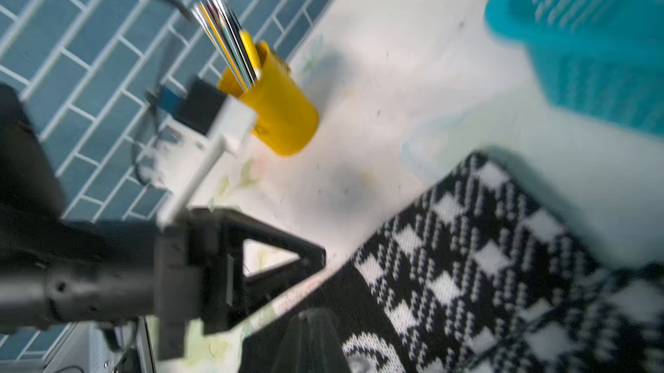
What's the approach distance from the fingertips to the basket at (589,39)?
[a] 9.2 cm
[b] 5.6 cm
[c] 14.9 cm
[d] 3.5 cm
[a]
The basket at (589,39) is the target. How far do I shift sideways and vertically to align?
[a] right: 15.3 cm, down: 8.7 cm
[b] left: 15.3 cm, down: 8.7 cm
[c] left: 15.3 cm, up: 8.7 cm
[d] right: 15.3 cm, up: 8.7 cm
[d]
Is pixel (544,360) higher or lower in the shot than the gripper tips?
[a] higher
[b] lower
[b]
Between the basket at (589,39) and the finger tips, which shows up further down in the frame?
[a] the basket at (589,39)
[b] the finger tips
[b]
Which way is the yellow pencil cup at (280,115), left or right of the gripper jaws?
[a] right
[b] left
[b]
